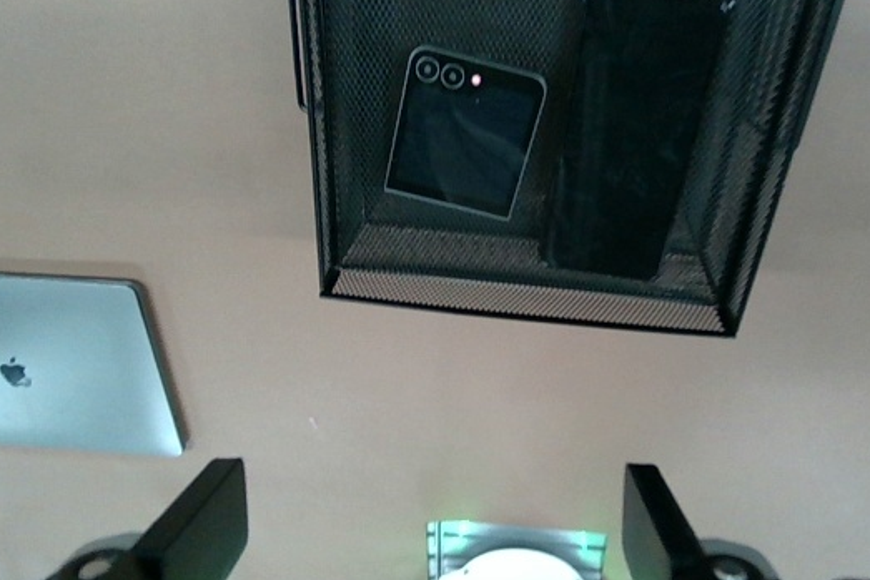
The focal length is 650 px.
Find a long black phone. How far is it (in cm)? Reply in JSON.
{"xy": [641, 130], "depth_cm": 33.1}
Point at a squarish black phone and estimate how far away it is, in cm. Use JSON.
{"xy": [461, 133], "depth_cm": 34.3}
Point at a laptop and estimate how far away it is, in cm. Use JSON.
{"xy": [55, 384], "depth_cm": 64.5}
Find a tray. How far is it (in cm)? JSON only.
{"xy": [531, 293], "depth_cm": 39.0}
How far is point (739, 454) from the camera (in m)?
0.62
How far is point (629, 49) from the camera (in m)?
0.31
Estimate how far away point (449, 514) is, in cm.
69.8
